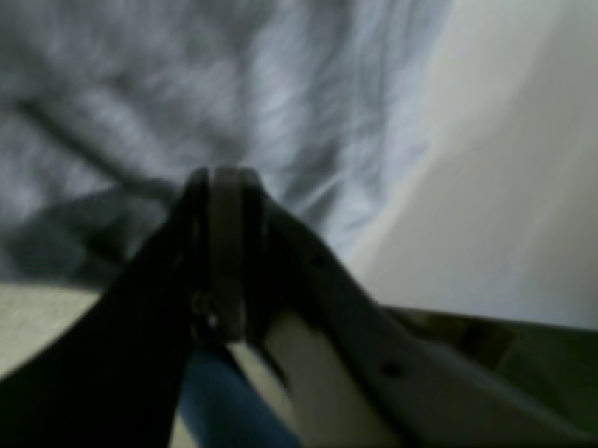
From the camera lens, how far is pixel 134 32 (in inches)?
3.87

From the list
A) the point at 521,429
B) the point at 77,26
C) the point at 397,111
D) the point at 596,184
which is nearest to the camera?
the point at 521,429

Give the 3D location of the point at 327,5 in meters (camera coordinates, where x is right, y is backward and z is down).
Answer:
(0.008, -0.132, -0.070)

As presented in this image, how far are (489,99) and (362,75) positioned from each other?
0.09 meters

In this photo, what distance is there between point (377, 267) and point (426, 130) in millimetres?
69

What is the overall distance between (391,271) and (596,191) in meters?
0.23

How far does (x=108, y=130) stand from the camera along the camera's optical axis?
0.345ft

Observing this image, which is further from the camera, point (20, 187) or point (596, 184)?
point (596, 184)

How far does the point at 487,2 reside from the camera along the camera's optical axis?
0.576 feet

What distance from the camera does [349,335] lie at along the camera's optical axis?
2.58 inches

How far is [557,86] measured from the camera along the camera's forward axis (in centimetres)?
24.2

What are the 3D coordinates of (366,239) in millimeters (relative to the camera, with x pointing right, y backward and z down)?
(30, -195, 8)

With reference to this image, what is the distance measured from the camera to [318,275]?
79mm

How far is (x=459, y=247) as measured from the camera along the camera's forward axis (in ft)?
0.84

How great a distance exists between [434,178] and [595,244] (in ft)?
0.96

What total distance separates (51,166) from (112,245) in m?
0.03

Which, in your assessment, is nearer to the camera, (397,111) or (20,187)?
(20,187)

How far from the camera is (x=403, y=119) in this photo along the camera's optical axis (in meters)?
0.18

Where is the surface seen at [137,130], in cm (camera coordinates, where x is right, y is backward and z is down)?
(-4.6, -11.0, -2.7)

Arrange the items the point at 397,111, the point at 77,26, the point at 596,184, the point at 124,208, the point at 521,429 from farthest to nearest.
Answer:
the point at 596,184 > the point at 397,111 > the point at 124,208 > the point at 77,26 > the point at 521,429

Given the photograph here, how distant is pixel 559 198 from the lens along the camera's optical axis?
316 millimetres

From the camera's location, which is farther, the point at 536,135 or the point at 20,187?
the point at 536,135

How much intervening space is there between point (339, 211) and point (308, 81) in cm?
5.6
